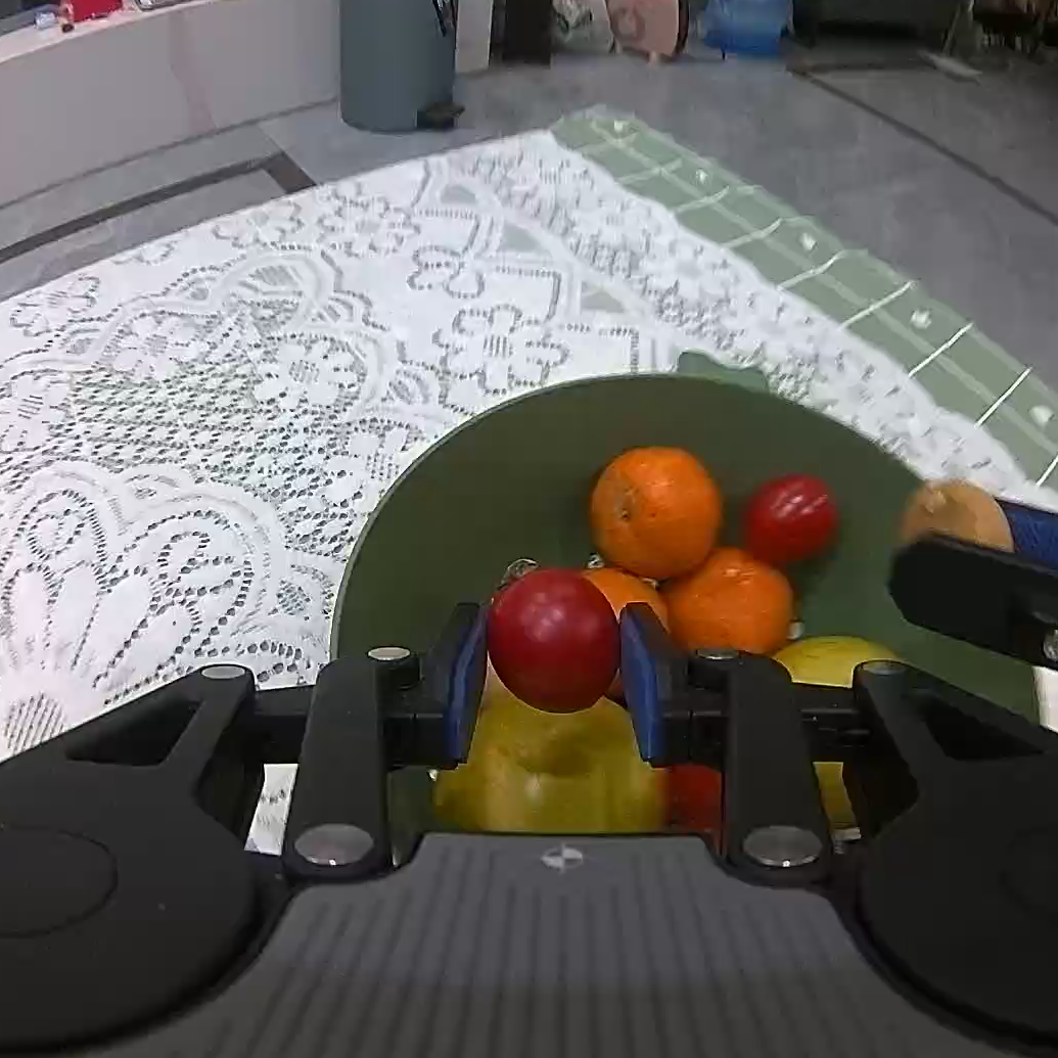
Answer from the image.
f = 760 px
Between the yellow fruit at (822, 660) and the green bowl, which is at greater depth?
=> green bowl
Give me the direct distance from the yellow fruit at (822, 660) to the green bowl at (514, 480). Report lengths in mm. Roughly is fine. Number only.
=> 111
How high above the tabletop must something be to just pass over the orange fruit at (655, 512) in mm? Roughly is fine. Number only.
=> 68
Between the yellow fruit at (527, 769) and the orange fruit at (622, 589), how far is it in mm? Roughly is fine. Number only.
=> 76
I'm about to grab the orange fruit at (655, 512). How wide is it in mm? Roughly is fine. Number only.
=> 42
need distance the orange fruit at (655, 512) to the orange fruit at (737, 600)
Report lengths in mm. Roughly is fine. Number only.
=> 41
